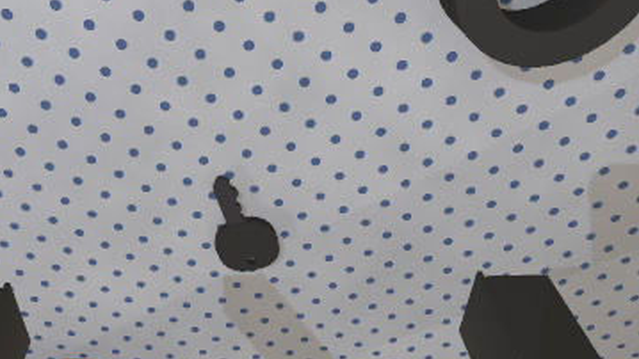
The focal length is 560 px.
Give the depth of the key at (242, 233) relative to the camera. -> 0.206 metres from the camera.
What's the distance to point (203, 306) from the camera position? -> Estimated at 0.230 metres.
How far does the camera sit from point (403, 231)? -> It's roughly 0.219 metres from the lens.
Tell me the distance from the viewpoint to point (511, 340). -> About 0.101 metres.
distance camera point (262, 20) -> About 0.165 metres from the camera.
What's the depth to point (363, 55)? -> That's 0.176 metres.
